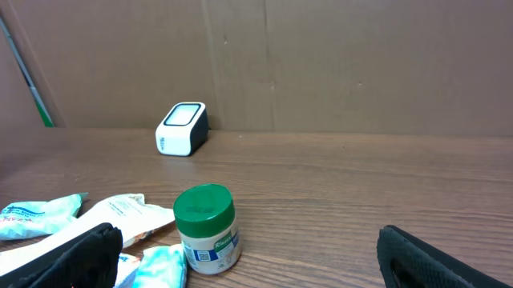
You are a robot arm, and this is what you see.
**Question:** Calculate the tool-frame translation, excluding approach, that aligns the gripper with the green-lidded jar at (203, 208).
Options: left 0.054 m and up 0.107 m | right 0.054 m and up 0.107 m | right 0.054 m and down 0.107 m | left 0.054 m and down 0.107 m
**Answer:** left 0.054 m and down 0.107 m

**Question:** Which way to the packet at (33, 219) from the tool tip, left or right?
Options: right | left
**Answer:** left

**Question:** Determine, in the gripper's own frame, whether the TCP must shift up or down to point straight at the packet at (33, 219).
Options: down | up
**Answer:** down

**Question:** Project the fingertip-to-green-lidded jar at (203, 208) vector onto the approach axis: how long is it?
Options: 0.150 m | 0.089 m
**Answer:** 0.150 m

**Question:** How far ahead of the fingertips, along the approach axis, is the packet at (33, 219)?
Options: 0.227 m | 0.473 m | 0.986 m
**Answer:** 0.227 m

